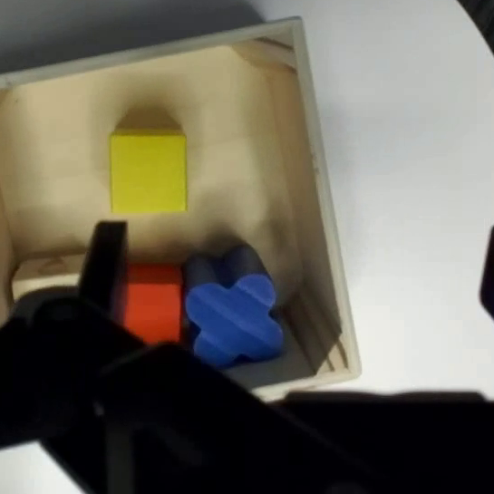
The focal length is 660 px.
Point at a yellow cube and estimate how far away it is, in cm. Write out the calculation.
Location: (148, 173)
Opposite edges: (148, 130), (148, 213)
Span in the image = 213 − 130 = 83 px
Physical span ≈ 3.3 cm
Depth = focal length × physical span / span in the image = 660 × 3.3 / 83 = 26.2 cm
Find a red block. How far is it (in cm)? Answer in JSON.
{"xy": [154, 304], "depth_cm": 26.6}
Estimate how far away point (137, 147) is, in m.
0.257
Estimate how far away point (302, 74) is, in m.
0.225
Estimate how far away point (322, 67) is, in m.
0.288
